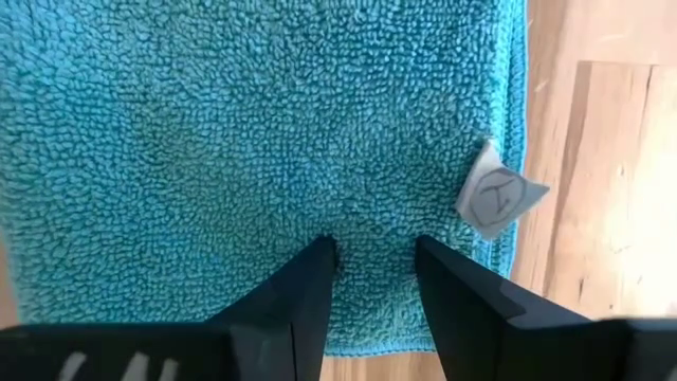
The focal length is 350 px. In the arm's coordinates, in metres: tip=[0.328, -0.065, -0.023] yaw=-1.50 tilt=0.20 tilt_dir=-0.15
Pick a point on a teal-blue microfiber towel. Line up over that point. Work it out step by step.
Teal-blue microfiber towel: at (229, 128)
Where the gripper would land: (377, 250)
Offset right in the image ≈ -0.043 m
Offset up in the image ≈ 0.037 m
Image right, in the arm's axes = (cos(yaw), sin(yaw)) = (cos(-1.50), sin(-1.50)) = (0.071, -0.997)
Image up, in the arm's axes = (-sin(yaw), cos(yaw)) = (0.997, 0.071)
Move = offset right × image right + offset up × image up = -0.043 × (0.071, -0.997) + 0.037 × (0.997, 0.071) = (0.034, 0.045) m
Goal = tip + move = (0.328, -0.065) + (0.034, 0.045) = (0.362, -0.020) m
Length of the move = √(0.034² + 0.045²) = 0.056 m
Lined up already (within 0.02 m)? 0.056 ≥ 0.02, so no
